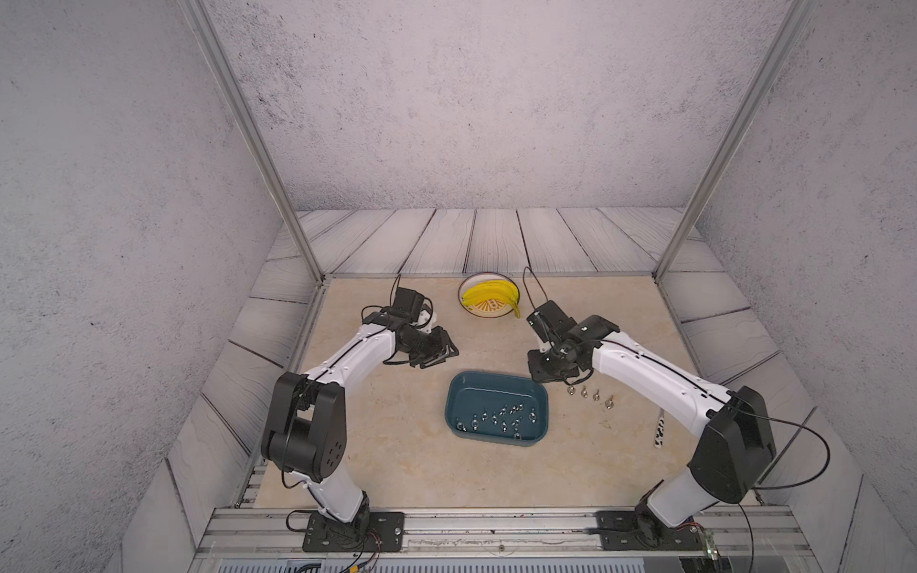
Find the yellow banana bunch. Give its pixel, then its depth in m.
(504, 291), 1.118 m
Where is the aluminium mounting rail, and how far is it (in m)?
(728, 534), 0.753 m
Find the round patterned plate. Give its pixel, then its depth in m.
(485, 309), 1.134 m
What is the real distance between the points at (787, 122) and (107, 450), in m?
1.380
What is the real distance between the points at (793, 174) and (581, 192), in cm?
45.8
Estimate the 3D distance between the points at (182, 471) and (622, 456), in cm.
92.0
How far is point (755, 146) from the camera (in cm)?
84.9
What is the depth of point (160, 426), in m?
0.635
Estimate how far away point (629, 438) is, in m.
0.880
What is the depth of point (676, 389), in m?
0.484
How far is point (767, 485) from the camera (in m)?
0.830
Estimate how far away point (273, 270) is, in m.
1.010
